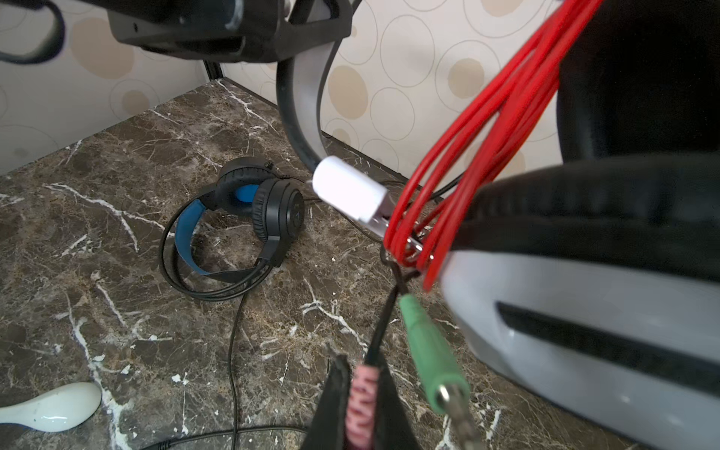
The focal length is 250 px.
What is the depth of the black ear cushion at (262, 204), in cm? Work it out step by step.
Physical size ≈ 8.1 cm
Edge pixels: (257, 236), (266, 180)
Size in pixels = √((266 - 257)² + (236 - 180)²) = 57 px
Distance from the camera = focal length × physical size / size in pixels = 250 × 8.1 / 57 = 35.5 cm
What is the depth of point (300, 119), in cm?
13.8
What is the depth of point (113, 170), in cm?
48.1
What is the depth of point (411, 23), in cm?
40.8
